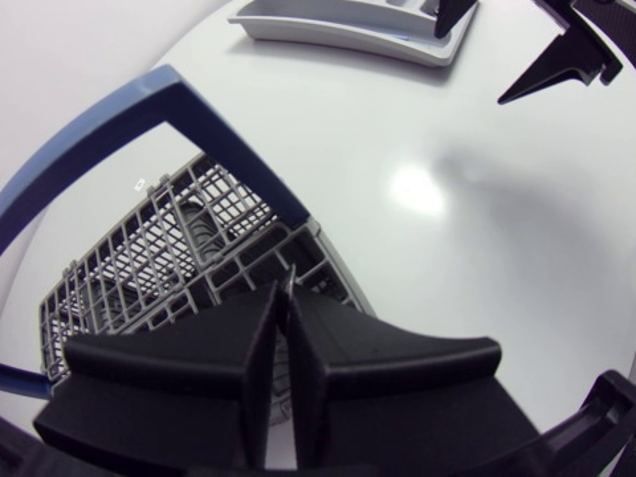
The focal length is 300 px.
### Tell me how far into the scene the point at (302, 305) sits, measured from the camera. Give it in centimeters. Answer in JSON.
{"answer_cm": 8.5}

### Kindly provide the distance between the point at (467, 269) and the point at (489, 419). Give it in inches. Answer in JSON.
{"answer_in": 8.2}

